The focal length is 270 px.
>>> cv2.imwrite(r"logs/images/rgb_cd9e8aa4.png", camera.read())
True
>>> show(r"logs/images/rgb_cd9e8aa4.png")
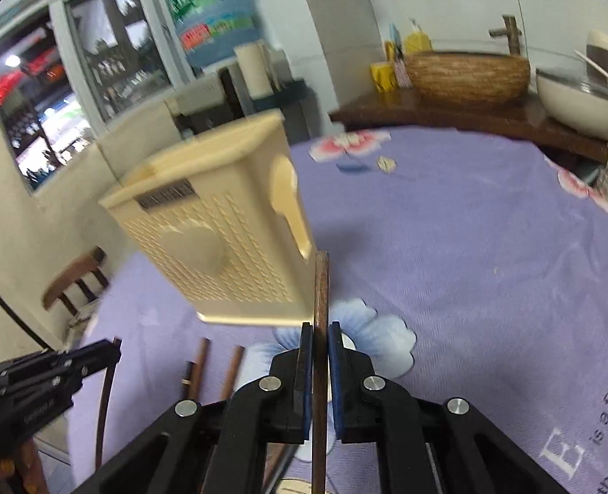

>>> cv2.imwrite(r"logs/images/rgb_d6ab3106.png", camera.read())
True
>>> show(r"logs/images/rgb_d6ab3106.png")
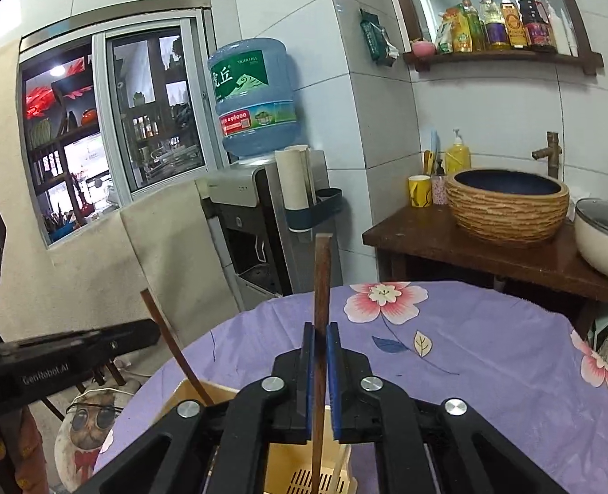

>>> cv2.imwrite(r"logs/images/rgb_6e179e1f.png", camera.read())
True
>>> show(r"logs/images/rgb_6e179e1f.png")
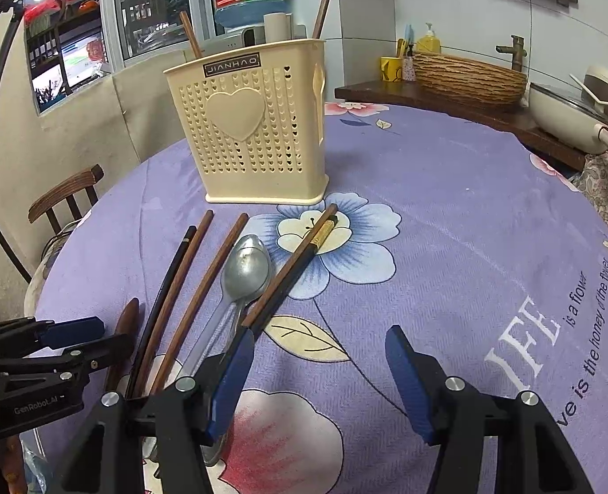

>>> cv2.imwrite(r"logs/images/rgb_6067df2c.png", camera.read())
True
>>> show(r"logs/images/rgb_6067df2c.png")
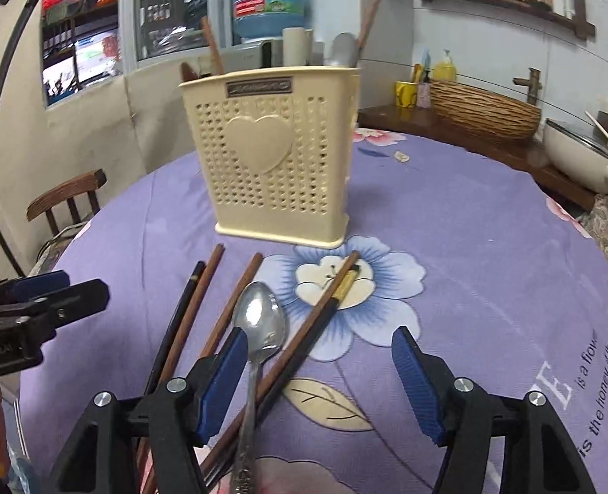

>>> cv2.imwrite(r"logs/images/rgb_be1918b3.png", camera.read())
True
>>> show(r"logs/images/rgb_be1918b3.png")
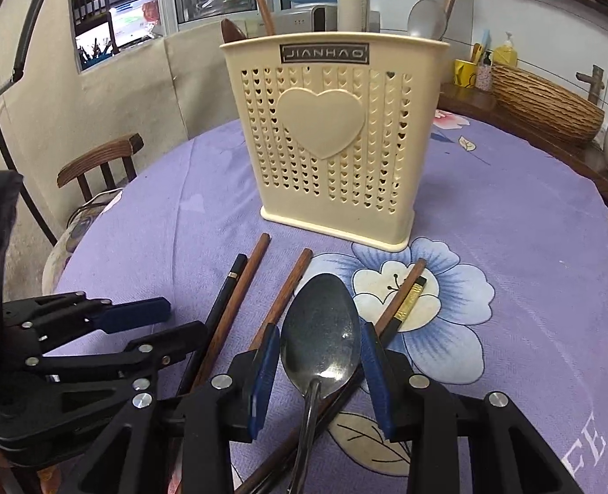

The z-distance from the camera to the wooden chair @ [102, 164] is 515 millimeters.
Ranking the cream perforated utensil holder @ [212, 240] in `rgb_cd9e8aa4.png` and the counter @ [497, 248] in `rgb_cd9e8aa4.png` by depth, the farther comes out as the counter.
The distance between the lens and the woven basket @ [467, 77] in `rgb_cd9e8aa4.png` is 463 millimeters.
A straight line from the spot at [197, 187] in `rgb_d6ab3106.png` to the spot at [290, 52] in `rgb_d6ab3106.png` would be 590 millimeters long.
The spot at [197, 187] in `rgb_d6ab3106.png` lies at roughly 948 millimeters from the camera.
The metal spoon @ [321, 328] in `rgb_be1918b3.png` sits 116 millimeters from the camera.
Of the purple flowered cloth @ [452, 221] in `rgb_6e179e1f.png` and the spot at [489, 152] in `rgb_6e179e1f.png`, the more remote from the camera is the spot at [489, 152] in `rgb_6e179e1f.png`.
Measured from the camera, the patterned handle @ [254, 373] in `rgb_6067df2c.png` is 153 millimeters away.
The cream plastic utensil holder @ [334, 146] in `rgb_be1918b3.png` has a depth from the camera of 166 millimeters.
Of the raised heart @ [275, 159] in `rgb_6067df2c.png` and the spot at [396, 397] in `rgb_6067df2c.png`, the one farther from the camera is the raised heart @ [275, 159] in `rgb_6067df2c.png`.
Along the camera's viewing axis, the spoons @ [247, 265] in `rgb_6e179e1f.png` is 189 millimeters out.
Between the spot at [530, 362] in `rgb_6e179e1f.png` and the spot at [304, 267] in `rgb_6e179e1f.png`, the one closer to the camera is the spot at [530, 362] in `rgb_6e179e1f.png`.
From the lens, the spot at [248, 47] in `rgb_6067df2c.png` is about 673 millimeters away.
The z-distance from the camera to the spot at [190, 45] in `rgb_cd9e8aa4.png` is 655 millimeters.
